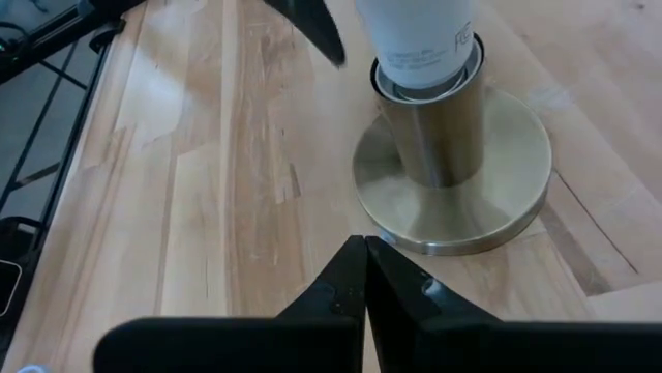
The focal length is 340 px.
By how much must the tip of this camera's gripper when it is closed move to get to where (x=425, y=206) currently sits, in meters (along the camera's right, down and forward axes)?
(0.036, -0.009, 0.057)

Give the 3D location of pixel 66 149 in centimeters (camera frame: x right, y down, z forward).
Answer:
(-28.1, -4.0, 35.4)

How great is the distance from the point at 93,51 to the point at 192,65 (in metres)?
0.234

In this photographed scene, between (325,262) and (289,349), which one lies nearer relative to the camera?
(289,349)

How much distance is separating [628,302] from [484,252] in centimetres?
5.3

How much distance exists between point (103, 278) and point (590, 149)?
0.311m

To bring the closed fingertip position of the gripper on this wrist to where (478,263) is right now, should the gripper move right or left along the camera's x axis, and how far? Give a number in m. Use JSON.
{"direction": "right", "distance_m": 0.057}

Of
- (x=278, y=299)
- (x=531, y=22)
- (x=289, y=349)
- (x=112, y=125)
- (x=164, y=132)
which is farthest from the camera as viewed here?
(x=112, y=125)

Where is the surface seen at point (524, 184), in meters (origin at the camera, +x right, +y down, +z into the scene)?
(0.088, -0.001, 0.152)

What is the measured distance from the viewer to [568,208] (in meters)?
0.152

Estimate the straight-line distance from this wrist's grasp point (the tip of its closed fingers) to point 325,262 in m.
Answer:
0.079

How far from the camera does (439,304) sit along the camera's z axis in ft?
0.206

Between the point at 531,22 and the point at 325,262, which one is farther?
the point at 531,22

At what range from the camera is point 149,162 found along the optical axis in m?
0.288

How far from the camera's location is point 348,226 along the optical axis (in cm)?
18.9

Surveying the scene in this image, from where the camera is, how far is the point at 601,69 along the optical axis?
177mm

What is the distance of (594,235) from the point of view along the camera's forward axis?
0.143 meters

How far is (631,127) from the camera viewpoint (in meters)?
0.158

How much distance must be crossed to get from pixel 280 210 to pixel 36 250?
23.8cm

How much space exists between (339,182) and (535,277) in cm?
11.1

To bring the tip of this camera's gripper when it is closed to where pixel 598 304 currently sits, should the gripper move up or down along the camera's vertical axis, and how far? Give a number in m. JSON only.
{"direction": "down", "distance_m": 0.027}

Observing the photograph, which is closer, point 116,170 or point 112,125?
point 116,170

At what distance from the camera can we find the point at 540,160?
0.155 metres

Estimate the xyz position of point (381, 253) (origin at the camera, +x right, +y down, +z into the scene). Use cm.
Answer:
(1.3, 1.7, 8.9)

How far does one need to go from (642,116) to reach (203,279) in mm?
250

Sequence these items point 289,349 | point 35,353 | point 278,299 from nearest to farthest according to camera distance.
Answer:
1. point 289,349
2. point 278,299
3. point 35,353

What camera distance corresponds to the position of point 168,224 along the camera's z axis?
0.243 meters
